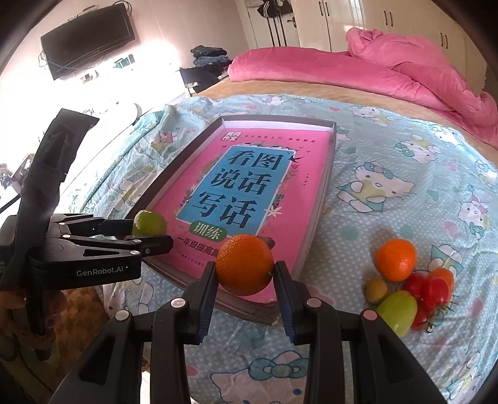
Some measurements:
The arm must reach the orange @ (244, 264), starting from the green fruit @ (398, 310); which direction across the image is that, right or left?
left
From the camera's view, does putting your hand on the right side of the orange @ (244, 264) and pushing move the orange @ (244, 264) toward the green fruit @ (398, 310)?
no
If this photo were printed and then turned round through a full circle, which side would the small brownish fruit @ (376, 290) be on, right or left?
right
